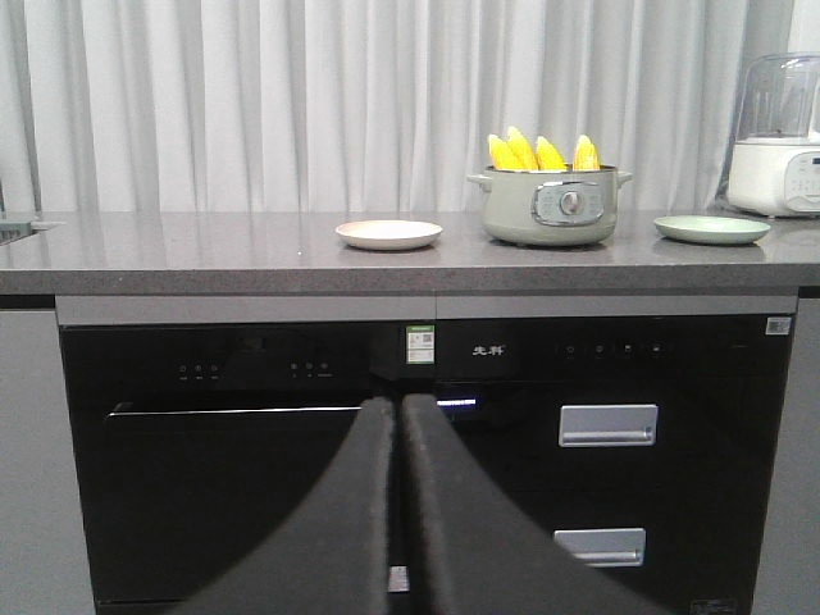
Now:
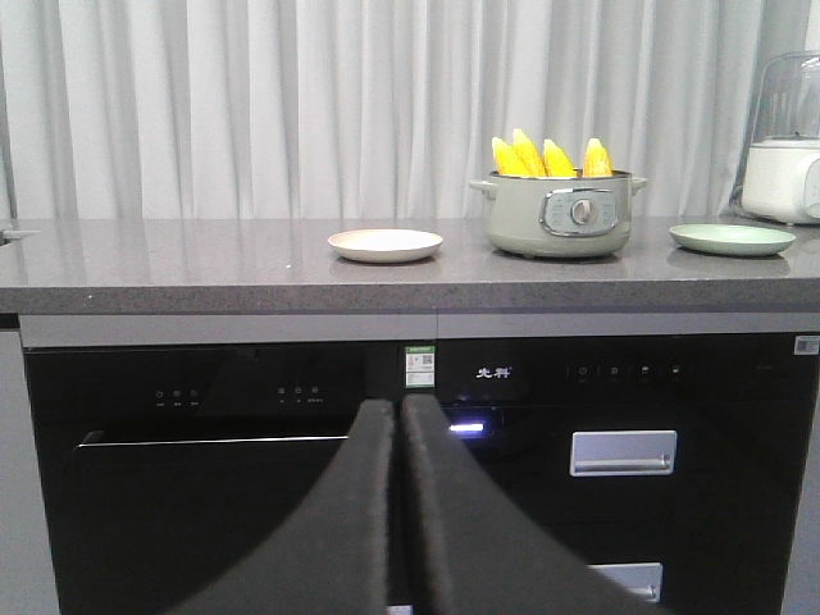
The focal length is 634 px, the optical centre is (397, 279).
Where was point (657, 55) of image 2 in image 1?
[647, 57]
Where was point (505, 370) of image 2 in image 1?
[499, 348]
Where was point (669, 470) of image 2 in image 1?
[651, 442]
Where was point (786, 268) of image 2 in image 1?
[761, 256]
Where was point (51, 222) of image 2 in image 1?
[75, 214]
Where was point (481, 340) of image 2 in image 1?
[476, 320]
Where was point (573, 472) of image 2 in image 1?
[562, 442]
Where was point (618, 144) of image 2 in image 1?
[610, 140]
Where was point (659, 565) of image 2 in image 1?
[642, 530]
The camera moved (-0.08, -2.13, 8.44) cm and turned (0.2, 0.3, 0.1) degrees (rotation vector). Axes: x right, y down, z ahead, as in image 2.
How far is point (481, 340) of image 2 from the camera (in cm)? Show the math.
Same point in image 1: (476, 320)
Lens distortion: small
Corrected for the turn = (476, 320) rotated by (-0.2, -0.3, -0.1) degrees = (473, 322)
Shift in y = 322 - 340 = -18 px
Pixels from centre = 322 - 279 = 43 px
Depth = (focal length × move down - pixels from centre × move ahead) / shift = (634 × (-2.13) - 43 × 8.44) / (-18) = (-1350.42 - 362.92) / (-18) = -1713.34 / (-18) = 95.2 cm
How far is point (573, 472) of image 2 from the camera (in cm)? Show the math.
Same point in image 1: (562, 442)
Lens distortion: small
Corrected for the turn = (562, 442) rotated by (-0.2, -0.3, -0.1) degrees = (559, 444)
Shift in y = 444 - 472 = -28 px
Pixels from centre = 444 - 279 = 165 px
Depth = (focal length × move down - pixels from centre × move ahead) / shift = (634 × (-2.13) - 165 × 8.44) / (-28) = (-1350.42 - 1392.6) / (-28) = -2743.02 / (-28) = 98.0 cm
